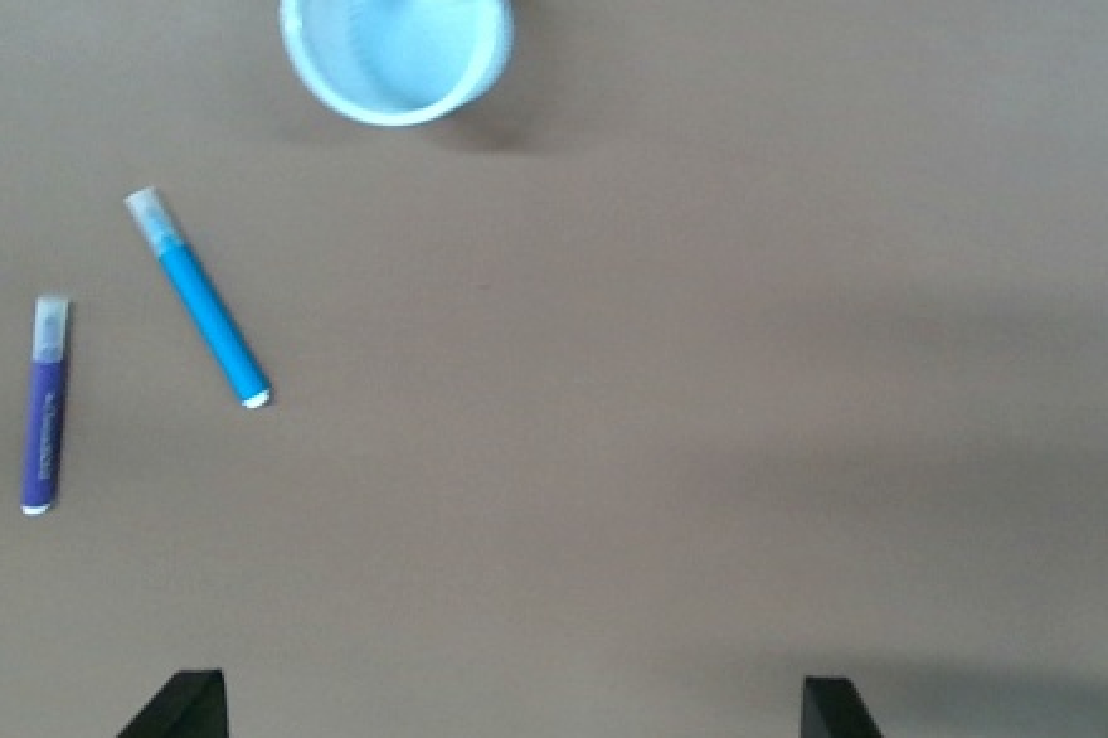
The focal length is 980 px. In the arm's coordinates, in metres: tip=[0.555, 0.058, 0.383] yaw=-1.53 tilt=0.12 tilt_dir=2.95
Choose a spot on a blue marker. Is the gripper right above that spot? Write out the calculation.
Blue marker: at (172, 253)
Spot straight below the gripper: (583, 291)
Gap right in the image ≈ -0.222 m
Gap up in the image ≈ 0.024 m
Image right, in the arm's axes = (cos(yaw), sin(yaw)) = (cos(-1.53), sin(-1.53)) = (0.041, -0.999)
Image up, in the arm's axes = (-sin(yaw), cos(yaw)) = (0.999, 0.041)
Move = gap right × image right + gap up × image up = -0.222 × (0.041, -0.999) + 0.024 × (0.999, 0.041) = (0.015, 0.223) m
Target = tip + move = (0.555, 0.058) + (0.015, 0.223) = (0.570, 0.281) m
Distance to move = √(0.015² + 0.223²) = 0.224 m
Lined up (within 0.02 m)? 0.224 ≥ 0.02, so no
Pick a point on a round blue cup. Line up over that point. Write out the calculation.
Round blue cup: at (396, 13)
Spot straight below the gripper: (583, 291)
Gap right in the image ≈ -0.093 m
Gap up in the image ≈ 0.146 m
Image right, in the arm's axes = (cos(yaw), sin(yaw)) = (cos(-1.53), sin(-1.53)) = (0.041, -0.999)
Image up, in the arm's axes = (-sin(yaw), cos(yaw)) = (0.999, 0.041)
Move = gap right × image right + gap up × image up = -0.093 × (0.041, -0.999) + 0.146 × (0.999, 0.041) = (0.142, 0.099) m
Target = tip + move = (0.555, 0.058) + (0.142, 0.099) = (0.697, 0.157) m
Distance to move = √(0.142² + 0.099²) = 0.173 m
Lined up to begin with (within 0.02 m)? 0.173 ≥ 0.02, so no
